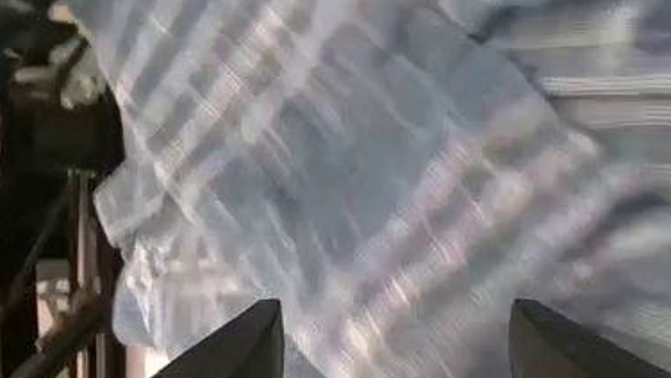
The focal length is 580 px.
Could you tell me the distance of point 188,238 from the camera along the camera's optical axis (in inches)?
11.41

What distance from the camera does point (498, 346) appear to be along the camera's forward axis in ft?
0.479

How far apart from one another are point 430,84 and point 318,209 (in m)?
0.059

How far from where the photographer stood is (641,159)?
0.131 metres

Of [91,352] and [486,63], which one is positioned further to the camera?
[91,352]

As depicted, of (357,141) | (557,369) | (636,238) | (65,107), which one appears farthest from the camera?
(65,107)

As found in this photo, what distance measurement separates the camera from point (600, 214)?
134 mm

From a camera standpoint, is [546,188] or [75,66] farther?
[75,66]

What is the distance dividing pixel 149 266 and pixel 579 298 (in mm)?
241

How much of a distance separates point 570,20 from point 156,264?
0.238 m

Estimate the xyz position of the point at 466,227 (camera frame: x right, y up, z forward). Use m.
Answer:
(0.035, -0.010, 0.154)

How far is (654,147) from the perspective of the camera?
0.422 feet

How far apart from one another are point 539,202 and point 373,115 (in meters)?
0.062

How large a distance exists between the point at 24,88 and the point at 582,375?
46.0 cm

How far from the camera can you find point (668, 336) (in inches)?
4.61

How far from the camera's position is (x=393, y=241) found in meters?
0.171

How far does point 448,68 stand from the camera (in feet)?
0.543

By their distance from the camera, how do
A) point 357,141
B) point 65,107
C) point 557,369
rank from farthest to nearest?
1. point 65,107
2. point 357,141
3. point 557,369

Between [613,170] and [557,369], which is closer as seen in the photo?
[557,369]

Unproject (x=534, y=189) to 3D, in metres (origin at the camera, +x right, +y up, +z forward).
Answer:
(0.049, 0.000, 0.143)

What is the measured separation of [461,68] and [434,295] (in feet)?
0.208

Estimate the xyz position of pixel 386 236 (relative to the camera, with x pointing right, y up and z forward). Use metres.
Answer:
(0.015, -0.014, 0.174)

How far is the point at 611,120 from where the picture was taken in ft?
0.449
